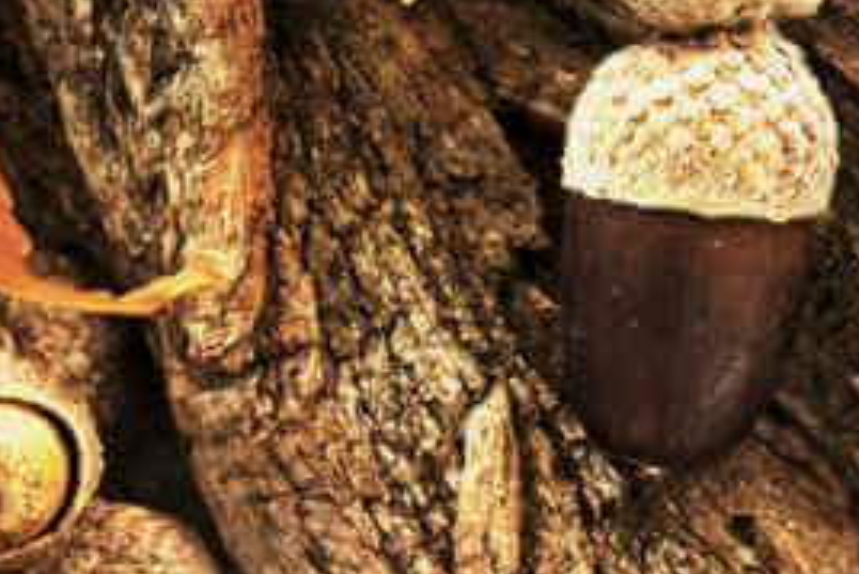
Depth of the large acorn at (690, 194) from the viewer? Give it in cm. 12.1
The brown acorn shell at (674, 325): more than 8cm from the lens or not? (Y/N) Y
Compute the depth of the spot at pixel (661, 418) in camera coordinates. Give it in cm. 12.1
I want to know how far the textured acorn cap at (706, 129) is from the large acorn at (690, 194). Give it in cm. 0.4
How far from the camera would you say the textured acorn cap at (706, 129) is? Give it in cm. 12.0
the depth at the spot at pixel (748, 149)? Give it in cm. 11.9
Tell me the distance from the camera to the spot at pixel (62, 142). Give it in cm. 12.4
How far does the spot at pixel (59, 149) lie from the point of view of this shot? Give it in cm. 12.4
